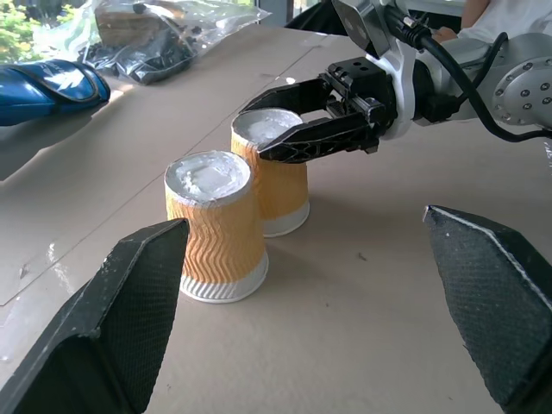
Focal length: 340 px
Tell me how far into the scene pixel (197, 60) sits, measured from the camera. No need to be exact. Write numbers in words. Answer: five hundred seventy-four millimetres
Tell me how far into the scene pixel (270, 180) sits, measured from the camera. No need to be exact. Write numbers in words. Answer: two hundred fifty-three millimetres
Tell me how far into the scene pixel (77, 265) sits, measured from the camera. No need to be exact. Write numbers in words. Answer: two hundred sixty millimetres
Tell me how far into the scene pixel (406, 27) sits, measured from the camera. No need to be exact. Write numbers in words. Answer: two hundred two millimetres
Tell me how far into the scene pixel (280, 251) sits, measured from the camera. No need to be exact. Write numbers in words. Answer: two hundred seventy-two millimetres
